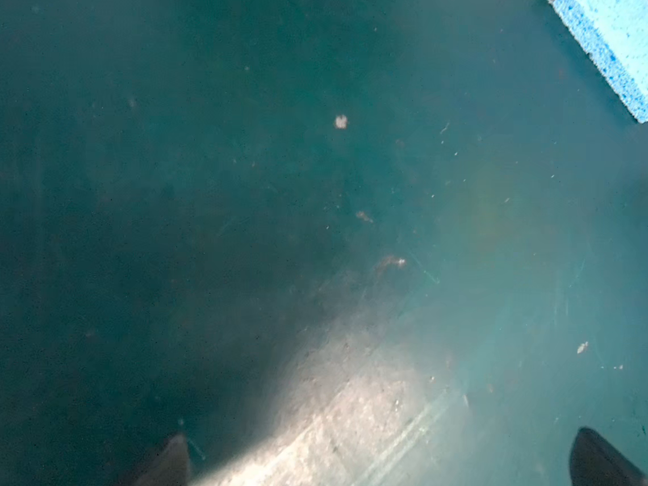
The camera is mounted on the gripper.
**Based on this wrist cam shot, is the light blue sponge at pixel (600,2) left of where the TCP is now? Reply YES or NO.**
NO

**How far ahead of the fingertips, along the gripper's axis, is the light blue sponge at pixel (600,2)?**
21.9 cm

